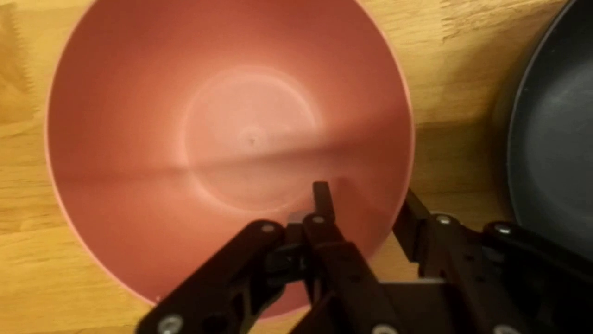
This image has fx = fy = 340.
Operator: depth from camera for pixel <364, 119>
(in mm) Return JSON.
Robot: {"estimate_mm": 168}
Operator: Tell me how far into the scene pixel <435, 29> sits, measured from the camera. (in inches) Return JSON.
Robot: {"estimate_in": 7.7}
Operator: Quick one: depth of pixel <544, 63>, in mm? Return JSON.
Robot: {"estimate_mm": 177}
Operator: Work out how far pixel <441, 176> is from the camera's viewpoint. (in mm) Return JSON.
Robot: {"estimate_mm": 205}
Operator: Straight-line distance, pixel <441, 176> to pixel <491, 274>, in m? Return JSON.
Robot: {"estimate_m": 0.123}
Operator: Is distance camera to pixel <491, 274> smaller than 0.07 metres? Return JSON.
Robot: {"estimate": false}
